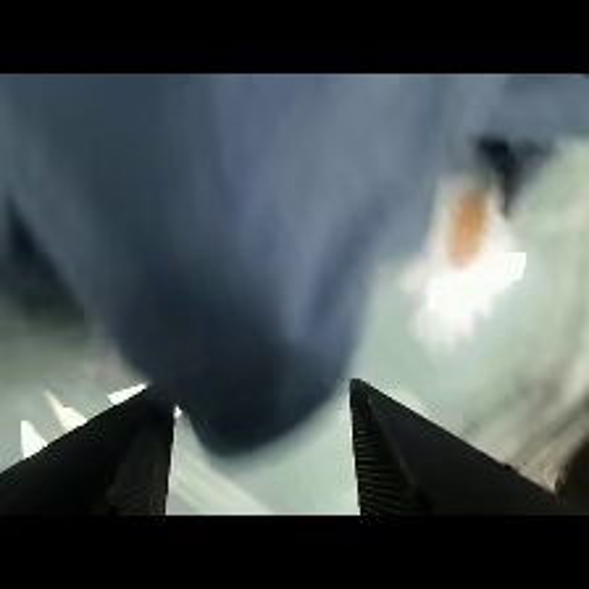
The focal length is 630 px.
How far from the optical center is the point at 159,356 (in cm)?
19.5

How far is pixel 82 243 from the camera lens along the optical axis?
166 mm

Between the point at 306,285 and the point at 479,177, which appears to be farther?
the point at 479,177

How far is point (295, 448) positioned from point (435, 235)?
0.390 ft

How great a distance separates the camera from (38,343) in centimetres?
16.3

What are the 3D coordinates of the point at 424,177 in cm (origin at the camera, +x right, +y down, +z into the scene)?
(6.6, -5.6, 27.8)

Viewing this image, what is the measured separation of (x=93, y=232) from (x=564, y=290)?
36.8 cm

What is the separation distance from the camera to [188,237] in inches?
7.55

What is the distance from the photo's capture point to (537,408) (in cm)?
46.7

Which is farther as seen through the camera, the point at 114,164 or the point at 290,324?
the point at 290,324

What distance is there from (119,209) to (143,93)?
0.103 ft

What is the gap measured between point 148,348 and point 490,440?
0.30 meters

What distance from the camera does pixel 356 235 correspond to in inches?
9.93

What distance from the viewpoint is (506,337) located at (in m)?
0.39

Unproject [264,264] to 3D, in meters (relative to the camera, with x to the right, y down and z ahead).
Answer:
(-0.004, -0.014, 0.219)

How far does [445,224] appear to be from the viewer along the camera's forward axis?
300mm

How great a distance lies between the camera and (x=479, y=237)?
0.33 m

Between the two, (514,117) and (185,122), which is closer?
(185,122)

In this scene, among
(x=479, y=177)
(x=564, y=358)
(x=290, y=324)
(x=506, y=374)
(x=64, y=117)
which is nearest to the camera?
(x=64, y=117)

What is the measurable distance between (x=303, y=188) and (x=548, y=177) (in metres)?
0.21

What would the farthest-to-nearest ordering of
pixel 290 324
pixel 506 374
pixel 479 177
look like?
pixel 506 374
pixel 479 177
pixel 290 324

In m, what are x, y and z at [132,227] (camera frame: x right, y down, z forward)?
(-0.040, -0.022, 0.177)

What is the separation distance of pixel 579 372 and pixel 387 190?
342 mm
